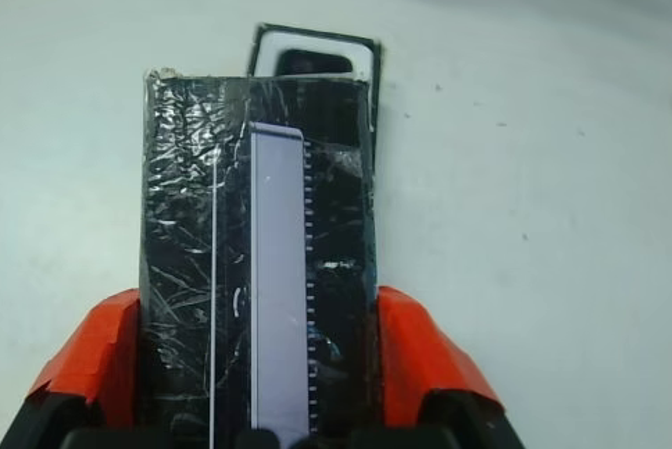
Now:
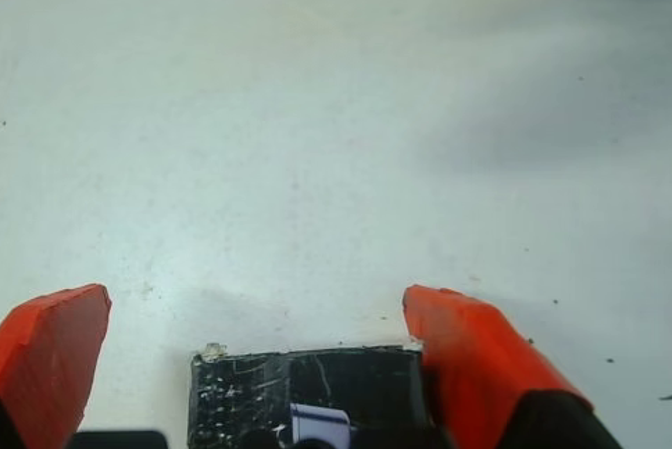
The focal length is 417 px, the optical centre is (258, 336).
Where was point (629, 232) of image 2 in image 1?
[495, 52]
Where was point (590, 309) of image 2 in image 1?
[468, 77]
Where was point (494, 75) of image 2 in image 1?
out of view
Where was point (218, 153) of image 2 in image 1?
out of view
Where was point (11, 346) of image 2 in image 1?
on the gripper
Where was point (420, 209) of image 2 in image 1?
[386, 9]
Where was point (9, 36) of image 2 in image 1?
out of view
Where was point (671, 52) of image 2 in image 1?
out of view
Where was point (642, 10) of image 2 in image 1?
out of view
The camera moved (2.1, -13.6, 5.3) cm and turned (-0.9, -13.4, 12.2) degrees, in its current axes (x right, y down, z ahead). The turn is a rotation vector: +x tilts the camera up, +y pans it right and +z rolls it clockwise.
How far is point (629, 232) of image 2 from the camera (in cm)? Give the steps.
Match in image 1: (495, 52)
Lens distortion: small
Corrected for the turn = (495, 52) rotated by (0.9, 13.4, -12.2) degrees = (565, -69)
Shift in y = -69 − 232 = -301 px
Pixels from centre = -69 − 336 = -405 px
Depth = (focal length × move down − pixels from centre × move ahead) ÷ shift = (417 × (-13.6) − (-405) × 5.3) ÷ (-301) = (-5671.2 − (-2146.5)) ÷ (-301) = -3524.7 ÷ (-301) = 11.7 cm
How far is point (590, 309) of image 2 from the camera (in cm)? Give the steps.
Match in image 1: (468, 77)
Lens distortion: small
Corrected for the turn = (468, 77) rotated by (0.9, 13.4, -12.2) degrees = (537, -28)
Shift in y = -28 − 309 = -337 px
Pixels from centre = -28 − 336 = -364 px
Depth = (focal length × move down − pixels from centre × move ahead) ÷ shift = (417 × (-13.6) − (-364) × 5.3) ÷ (-337) = (-5671.2 − (-1929.2)) ÷ (-337) = -3742 ÷ (-337) = 11.1 cm
